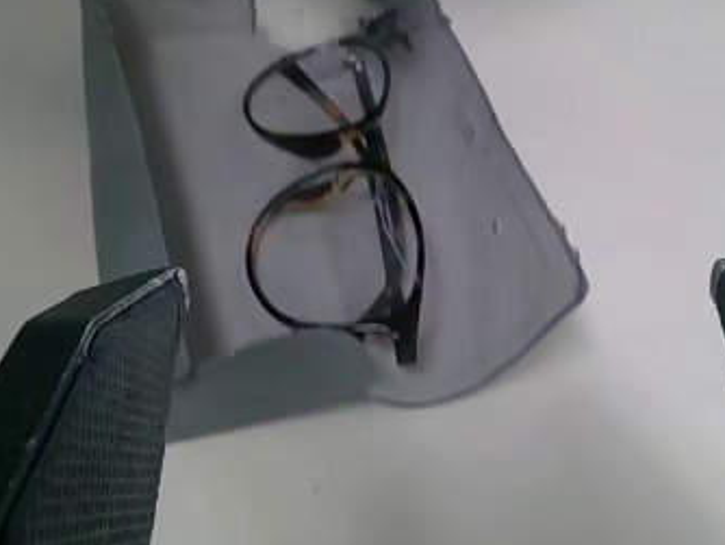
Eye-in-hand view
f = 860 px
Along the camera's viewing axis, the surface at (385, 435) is 217mm out.
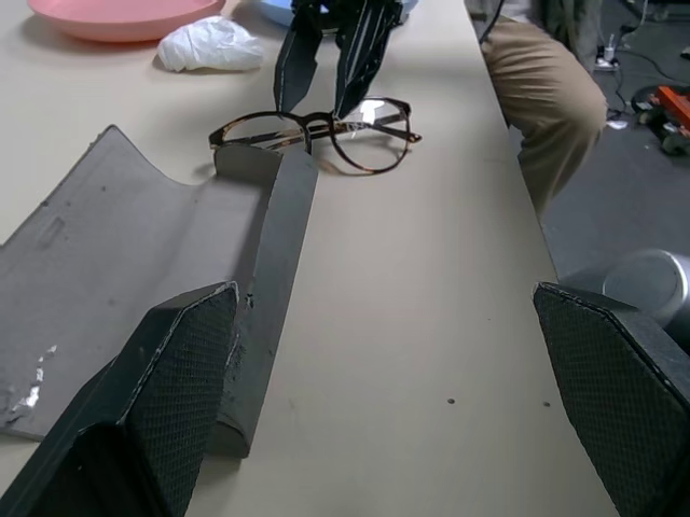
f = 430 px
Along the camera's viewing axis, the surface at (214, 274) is 208mm out.
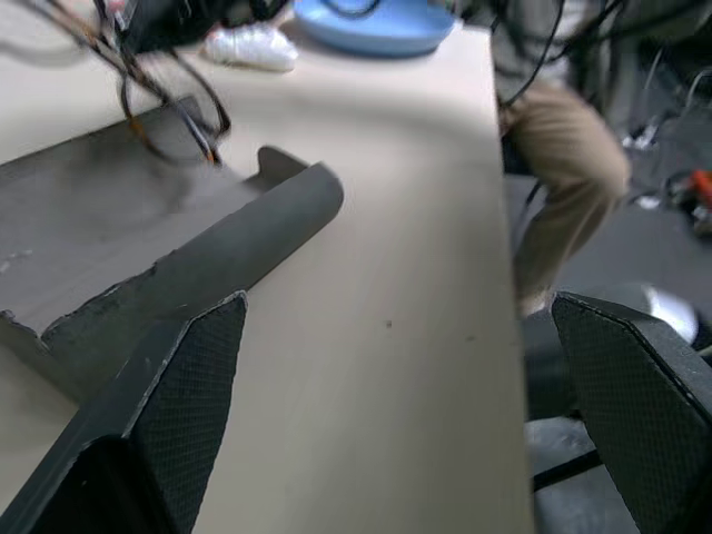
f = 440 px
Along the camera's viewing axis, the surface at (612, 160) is 887mm out.
